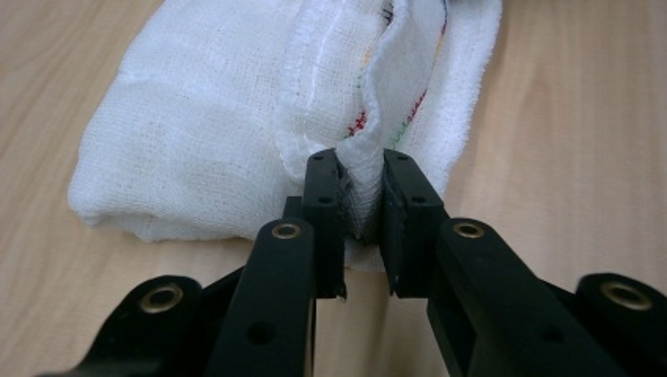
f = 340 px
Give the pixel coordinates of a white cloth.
(228,118)
